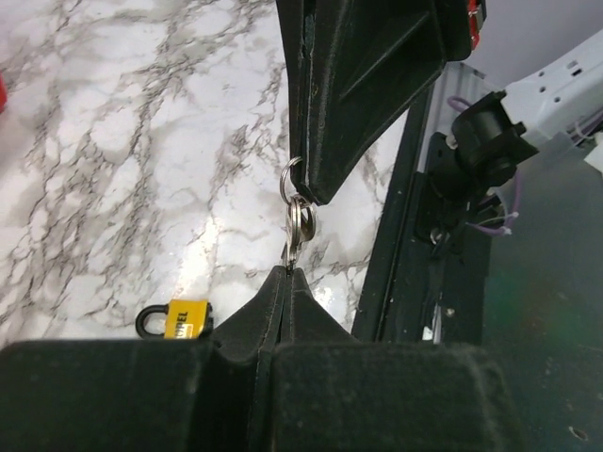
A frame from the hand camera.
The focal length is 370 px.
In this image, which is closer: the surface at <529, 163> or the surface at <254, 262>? the surface at <254, 262>
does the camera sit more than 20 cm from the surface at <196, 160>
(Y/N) Y
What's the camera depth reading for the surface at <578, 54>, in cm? 34.7 cm
